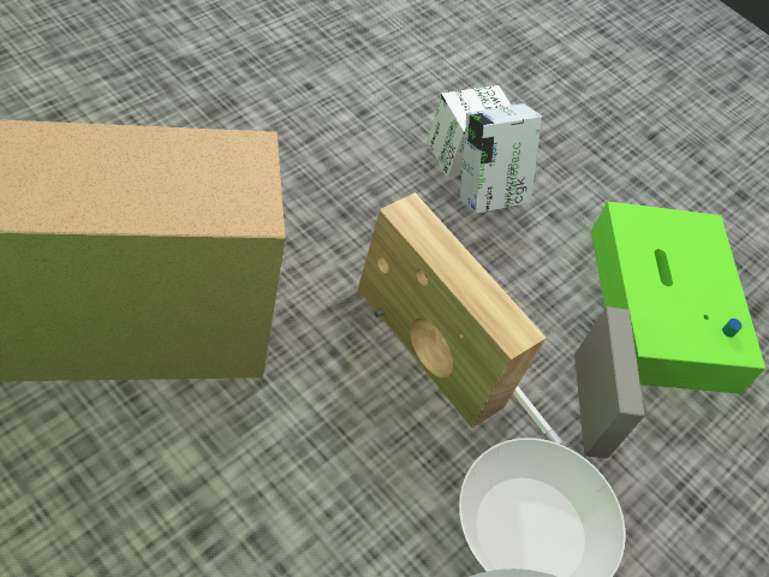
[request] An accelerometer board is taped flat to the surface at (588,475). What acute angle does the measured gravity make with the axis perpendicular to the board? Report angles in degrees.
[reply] 61
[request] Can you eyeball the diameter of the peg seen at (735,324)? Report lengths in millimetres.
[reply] 11
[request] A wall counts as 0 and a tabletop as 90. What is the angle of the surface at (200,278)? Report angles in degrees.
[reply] 0
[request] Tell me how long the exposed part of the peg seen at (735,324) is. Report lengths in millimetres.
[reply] 11
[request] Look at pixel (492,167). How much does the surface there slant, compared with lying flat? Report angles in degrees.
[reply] 67
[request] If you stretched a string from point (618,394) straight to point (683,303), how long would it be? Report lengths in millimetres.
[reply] 139
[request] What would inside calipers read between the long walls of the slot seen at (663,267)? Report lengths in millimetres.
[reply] 11
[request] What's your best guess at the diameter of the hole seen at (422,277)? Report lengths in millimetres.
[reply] 12
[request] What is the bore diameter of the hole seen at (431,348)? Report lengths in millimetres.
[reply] 48
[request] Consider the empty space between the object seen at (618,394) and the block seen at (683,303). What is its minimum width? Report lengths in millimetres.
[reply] 16
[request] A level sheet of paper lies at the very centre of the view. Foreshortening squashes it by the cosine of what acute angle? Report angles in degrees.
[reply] 37
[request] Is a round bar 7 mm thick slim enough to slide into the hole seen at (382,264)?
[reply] Yes.
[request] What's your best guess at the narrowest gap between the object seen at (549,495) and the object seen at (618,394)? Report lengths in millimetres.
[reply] 22
